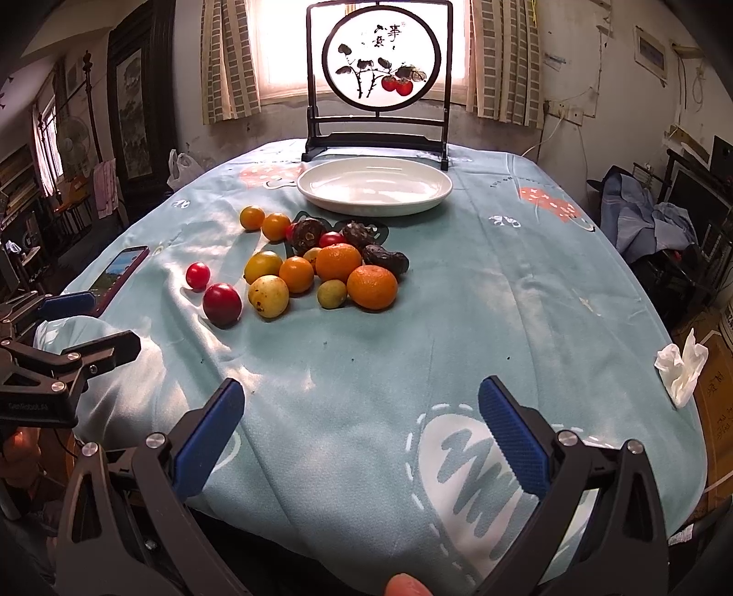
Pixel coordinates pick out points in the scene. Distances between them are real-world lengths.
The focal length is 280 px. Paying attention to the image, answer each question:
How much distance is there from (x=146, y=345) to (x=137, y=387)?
5.3 centimetres

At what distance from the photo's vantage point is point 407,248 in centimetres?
33.2

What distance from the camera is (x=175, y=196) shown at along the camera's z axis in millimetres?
503

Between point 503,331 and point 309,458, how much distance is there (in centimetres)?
18.9

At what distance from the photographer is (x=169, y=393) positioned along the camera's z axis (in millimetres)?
171

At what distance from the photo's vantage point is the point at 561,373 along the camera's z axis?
0.623 ft

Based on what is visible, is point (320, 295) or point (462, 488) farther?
point (320, 295)

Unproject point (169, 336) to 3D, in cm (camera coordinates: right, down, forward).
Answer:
(-19.2, 3.6, 23.0)

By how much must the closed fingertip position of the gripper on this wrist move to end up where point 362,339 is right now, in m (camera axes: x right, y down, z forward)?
(-0.002, -0.004, 0.100)

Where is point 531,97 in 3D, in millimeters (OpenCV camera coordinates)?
(669, -804, 753)

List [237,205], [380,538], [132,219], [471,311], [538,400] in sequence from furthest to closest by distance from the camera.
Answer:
1. [132,219]
2. [237,205]
3. [471,311]
4. [538,400]
5. [380,538]

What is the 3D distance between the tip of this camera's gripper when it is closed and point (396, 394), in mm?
69

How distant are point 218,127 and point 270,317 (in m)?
1.594

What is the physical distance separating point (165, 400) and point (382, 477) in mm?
164

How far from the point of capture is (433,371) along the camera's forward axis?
0.202 meters

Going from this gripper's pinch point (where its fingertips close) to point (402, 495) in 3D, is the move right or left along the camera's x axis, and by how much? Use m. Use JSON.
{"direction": "right", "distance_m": 0.021}

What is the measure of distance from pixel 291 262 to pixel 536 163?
1.320 meters

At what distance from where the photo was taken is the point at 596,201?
1.008 m

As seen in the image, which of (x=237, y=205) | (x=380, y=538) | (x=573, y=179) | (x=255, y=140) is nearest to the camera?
(x=380, y=538)

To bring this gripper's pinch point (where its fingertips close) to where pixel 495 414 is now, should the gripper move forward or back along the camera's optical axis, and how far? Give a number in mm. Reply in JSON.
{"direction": "back", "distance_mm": 34}

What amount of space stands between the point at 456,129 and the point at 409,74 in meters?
0.699

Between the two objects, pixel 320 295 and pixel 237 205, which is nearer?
pixel 320 295

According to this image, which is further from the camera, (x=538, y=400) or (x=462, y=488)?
(x=538, y=400)

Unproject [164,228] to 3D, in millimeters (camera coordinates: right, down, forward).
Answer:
(-360, -130, 408)

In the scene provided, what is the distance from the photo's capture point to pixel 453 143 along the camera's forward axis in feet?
3.692

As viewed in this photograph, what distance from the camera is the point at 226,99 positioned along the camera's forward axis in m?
0.947

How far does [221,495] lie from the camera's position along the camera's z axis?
120mm
